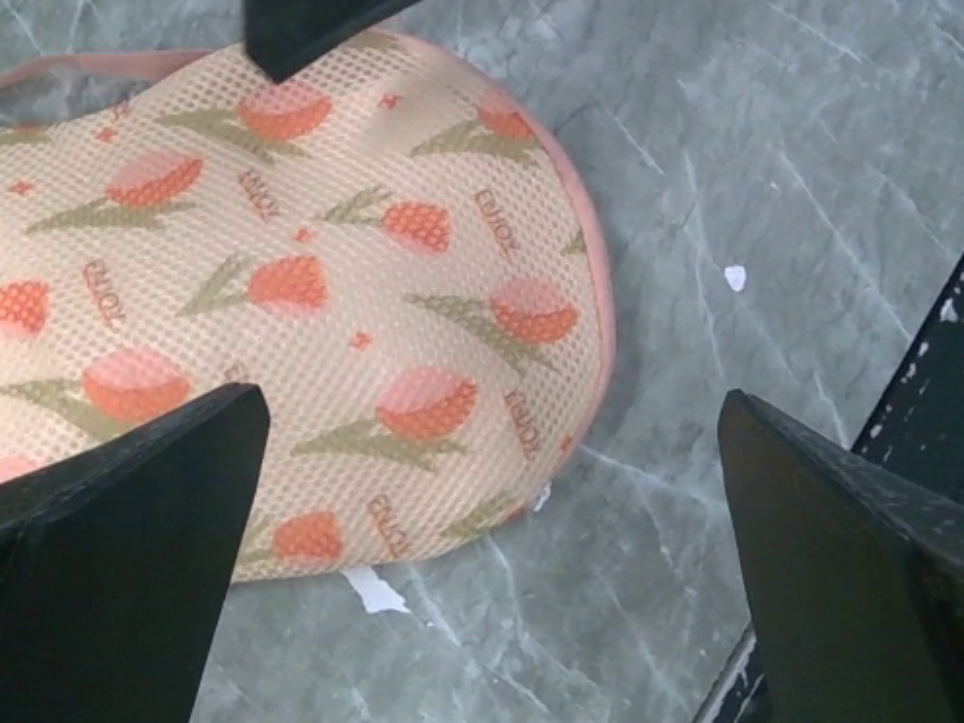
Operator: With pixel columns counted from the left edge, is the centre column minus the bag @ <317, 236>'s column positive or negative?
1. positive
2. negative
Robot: 1
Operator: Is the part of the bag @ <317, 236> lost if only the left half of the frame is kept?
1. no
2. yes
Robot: 1
